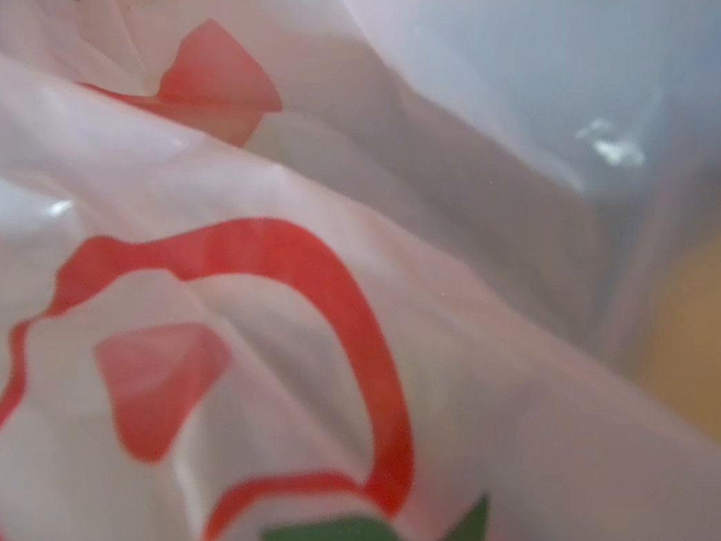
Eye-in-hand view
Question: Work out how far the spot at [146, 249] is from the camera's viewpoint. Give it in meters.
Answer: 0.077

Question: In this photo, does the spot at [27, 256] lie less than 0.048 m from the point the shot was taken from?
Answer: no

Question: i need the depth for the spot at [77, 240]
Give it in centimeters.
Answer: 7.6

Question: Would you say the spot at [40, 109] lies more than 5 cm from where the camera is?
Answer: yes

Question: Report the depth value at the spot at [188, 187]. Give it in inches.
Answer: 3.1

